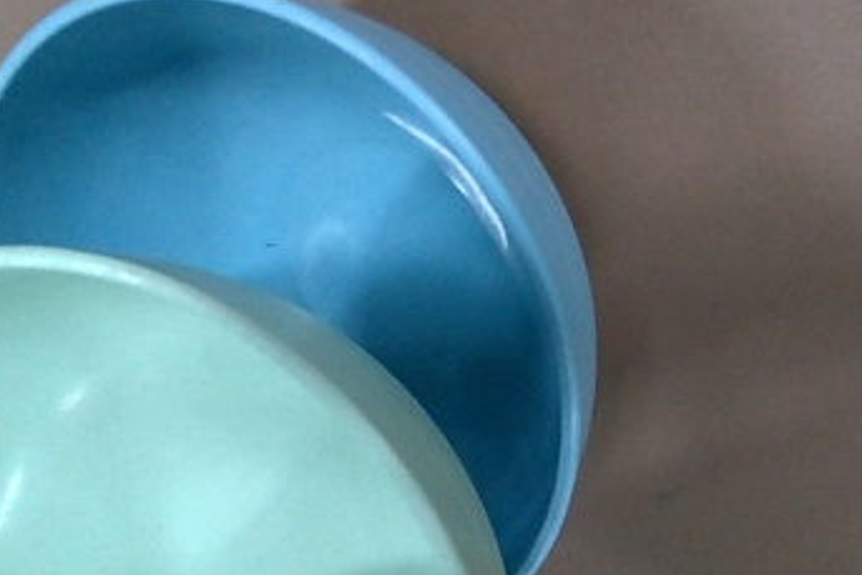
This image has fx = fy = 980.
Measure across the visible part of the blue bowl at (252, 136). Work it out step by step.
Physical size: about 11.4 cm
Edges: (23, 39), (591, 393)
Apparent size = sqrt((591 - 23)^2 + (393 - 39)^2) = 669 px
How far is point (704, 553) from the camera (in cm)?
21.1
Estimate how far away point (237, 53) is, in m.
0.192
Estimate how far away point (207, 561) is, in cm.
19.5
